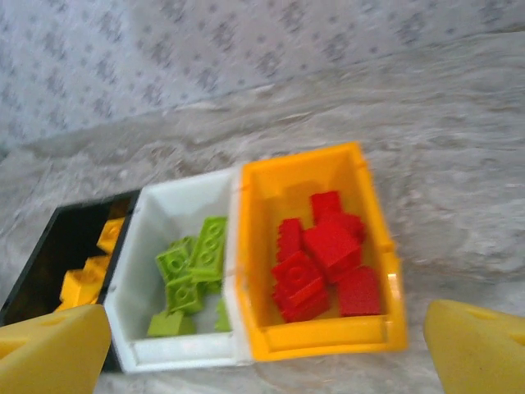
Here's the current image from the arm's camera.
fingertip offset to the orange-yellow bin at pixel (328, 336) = Right by 48 mm; down by 126 mm; forward by 104 mm.
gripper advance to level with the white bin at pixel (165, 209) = 268 mm.
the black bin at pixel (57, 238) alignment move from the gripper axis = Left by 243 mm; down by 131 mm.
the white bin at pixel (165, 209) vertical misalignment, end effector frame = Down by 103 mm.
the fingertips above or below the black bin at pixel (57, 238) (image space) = Below.
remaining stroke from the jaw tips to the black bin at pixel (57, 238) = 250 mm.
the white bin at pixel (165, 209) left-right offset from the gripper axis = Left by 117 mm.
